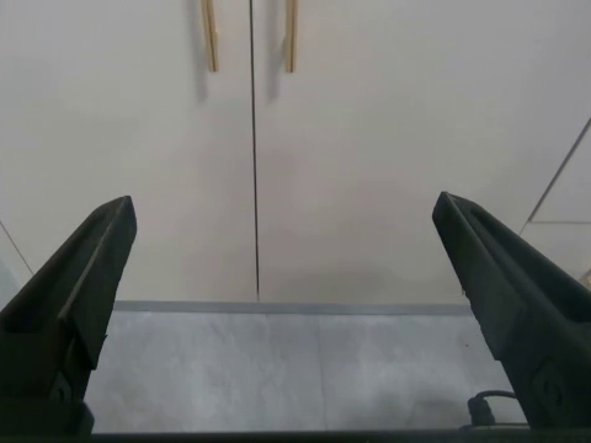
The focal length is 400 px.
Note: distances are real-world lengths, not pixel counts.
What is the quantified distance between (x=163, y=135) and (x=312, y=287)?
374 millimetres

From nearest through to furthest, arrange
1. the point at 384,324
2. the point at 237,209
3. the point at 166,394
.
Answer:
the point at 237,209
the point at 166,394
the point at 384,324

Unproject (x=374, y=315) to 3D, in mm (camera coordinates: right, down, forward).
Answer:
(166, 199, 859)

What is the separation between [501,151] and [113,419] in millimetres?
743

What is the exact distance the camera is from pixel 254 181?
554 millimetres

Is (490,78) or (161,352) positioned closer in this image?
(490,78)

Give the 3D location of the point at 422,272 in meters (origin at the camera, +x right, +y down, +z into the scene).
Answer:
(0.217, 0.088, 0.705)

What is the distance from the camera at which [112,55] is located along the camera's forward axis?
424 millimetres

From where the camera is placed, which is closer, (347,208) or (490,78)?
(490,78)

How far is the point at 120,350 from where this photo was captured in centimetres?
75.9

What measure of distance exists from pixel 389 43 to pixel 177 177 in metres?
0.309

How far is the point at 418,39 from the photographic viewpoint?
437 millimetres

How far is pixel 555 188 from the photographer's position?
0.593m

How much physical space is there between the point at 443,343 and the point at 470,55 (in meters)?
0.574

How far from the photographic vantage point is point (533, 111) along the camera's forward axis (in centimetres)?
50.6

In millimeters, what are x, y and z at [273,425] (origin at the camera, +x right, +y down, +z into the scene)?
(-38, 355, 689)

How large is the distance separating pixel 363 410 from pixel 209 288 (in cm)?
34.7

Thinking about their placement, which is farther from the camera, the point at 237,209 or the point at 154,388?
the point at 154,388

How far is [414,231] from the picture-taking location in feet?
2.086

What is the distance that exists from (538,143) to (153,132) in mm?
491

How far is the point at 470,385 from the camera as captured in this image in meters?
0.769

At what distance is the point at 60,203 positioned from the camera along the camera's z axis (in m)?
0.558

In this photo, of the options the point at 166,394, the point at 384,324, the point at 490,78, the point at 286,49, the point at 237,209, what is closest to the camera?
the point at 286,49
